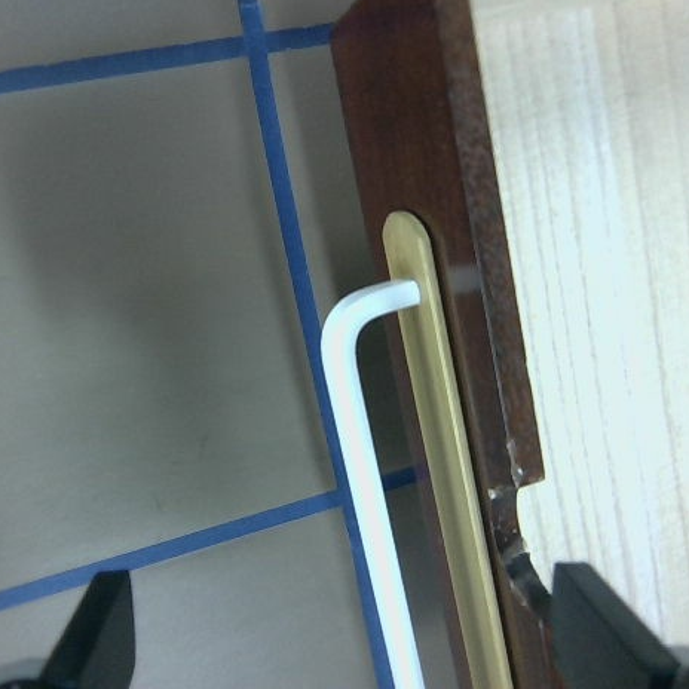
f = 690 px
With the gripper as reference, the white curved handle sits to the right.
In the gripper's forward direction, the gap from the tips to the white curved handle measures 3 inches.
